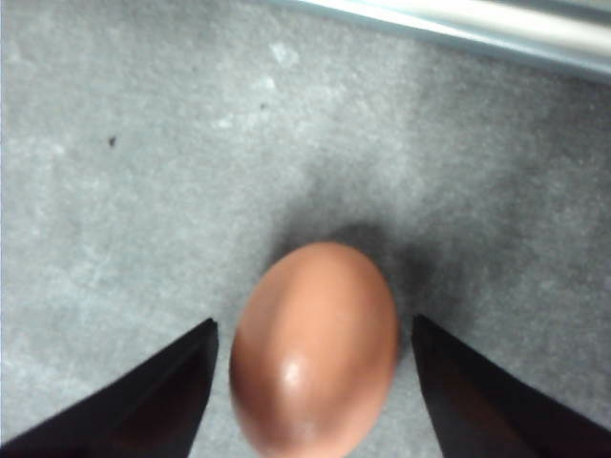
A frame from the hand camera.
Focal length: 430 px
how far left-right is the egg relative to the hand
For the egg: 0.1 cm to the left.
